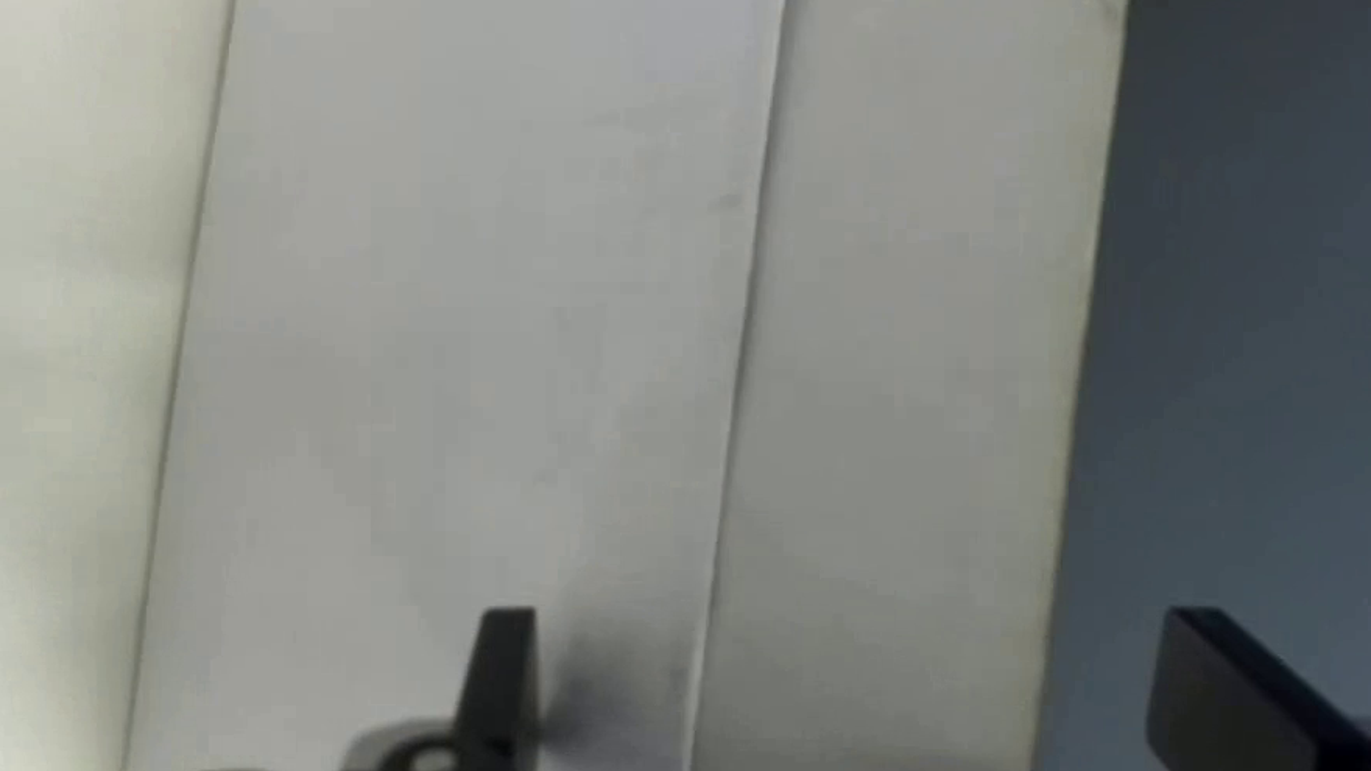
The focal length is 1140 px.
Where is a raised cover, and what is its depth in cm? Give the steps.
Location: (901, 380)
Endpoints: (739, 404), (1068, 445)
Apparent size = sqrt((1068 - 739)**2 + (445 - 404)**2) = 332 px
Real size ~ 4.0 cm
Distance from the camera = focal length * real size / apparent size = 1140 * 4.0 / 332 = 13.7 cm
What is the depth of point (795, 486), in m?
0.143
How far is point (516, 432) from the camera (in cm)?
17.0
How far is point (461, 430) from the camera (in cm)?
17.7
